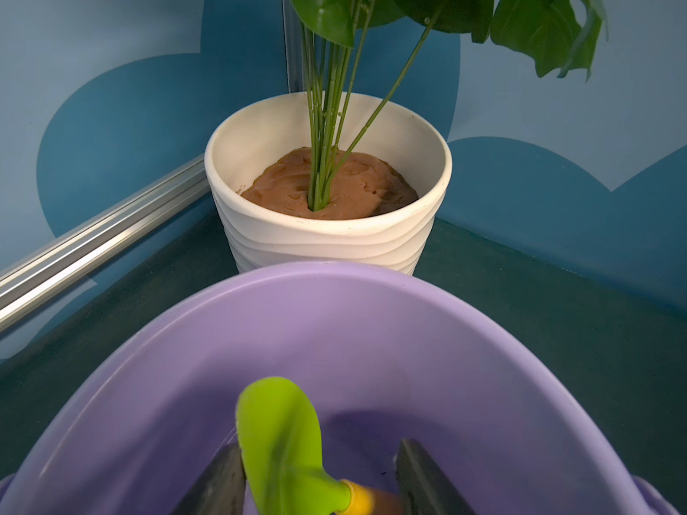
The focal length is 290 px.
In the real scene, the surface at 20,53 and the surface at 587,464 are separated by 42.6 cm, point to point.
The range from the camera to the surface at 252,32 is 38.5 cm.
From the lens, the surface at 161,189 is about 34.0 cm away.
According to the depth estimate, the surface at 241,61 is 38.6 cm from the camera.
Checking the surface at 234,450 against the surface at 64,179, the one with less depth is the surface at 234,450.
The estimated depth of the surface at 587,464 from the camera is 10.6 cm.
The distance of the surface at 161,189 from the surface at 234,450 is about 34.5 cm.
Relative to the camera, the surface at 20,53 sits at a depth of 22.5 cm.
